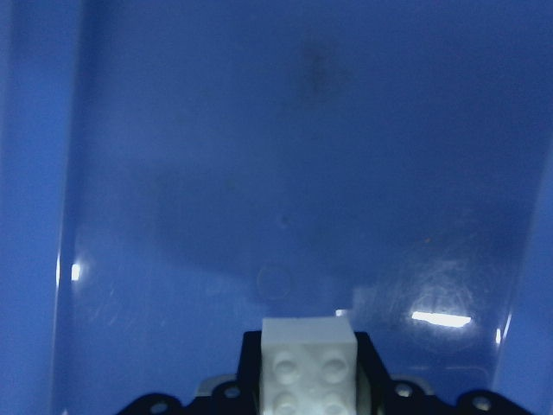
**Question:** Find the depth of the white block @ (308,364). Use inches.
**Answer:** 5.4 inches

**Question:** Please give distance of the white block @ (308,364) from the spot at (448,32). Use inches.
**Answer:** 5.9 inches

**Question:** Of the spot at (164,399) and the spot at (182,136), which has the smaller depth?
**Answer:** the spot at (164,399)

**Question:** What's the z-distance of the spot at (313,100) from the camera? Use inches.
**Answer:** 7.2 inches

**Question:** Distance from camera: which is greater, the spot at (46,315) or the spot at (448,32)?
**Answer:** the spot at (46,315)

**Question:** What is the distance between the spot at (385,111) and the spot at (46,315), measured point to point? Use inches.
**Answer:** 7.6 inches

